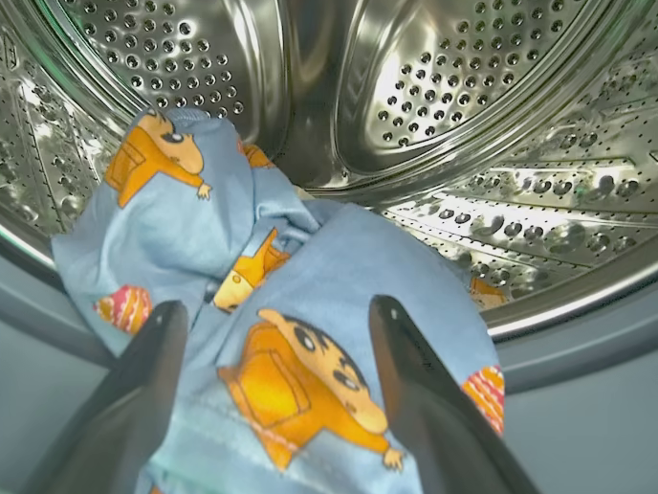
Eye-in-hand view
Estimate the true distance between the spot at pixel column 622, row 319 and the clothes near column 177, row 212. 169 millimeters
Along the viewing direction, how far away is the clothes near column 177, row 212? 168 millimeters
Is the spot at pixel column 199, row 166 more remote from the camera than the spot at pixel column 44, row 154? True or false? false
